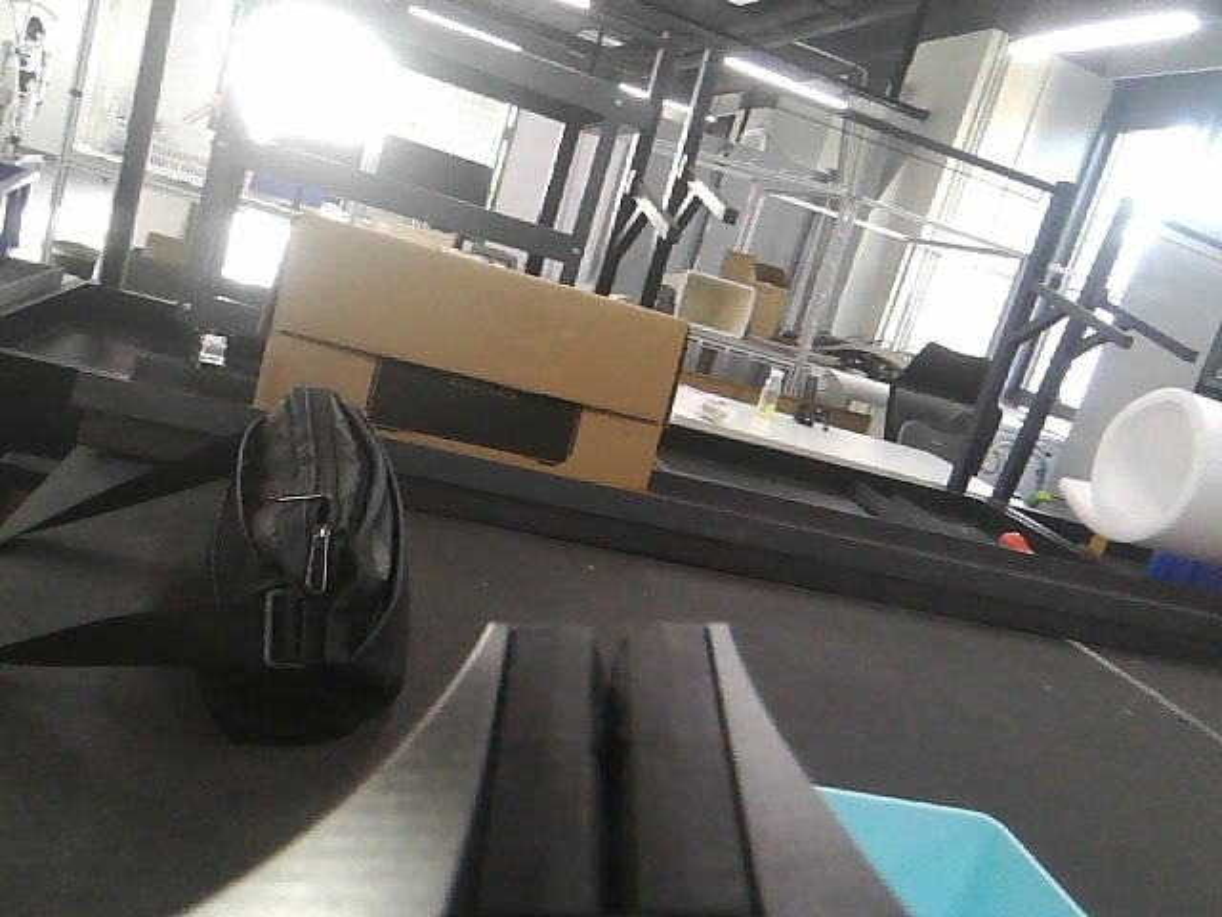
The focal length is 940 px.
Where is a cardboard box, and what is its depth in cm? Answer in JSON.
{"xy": [468, 352], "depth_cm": 111.4}
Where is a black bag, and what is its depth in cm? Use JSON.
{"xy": [308, 562], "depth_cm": 58.3}
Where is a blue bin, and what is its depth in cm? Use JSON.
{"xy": [936, 862], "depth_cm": 56.5}
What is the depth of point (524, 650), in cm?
10.4
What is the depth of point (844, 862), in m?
0.08
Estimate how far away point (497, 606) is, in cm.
89.7
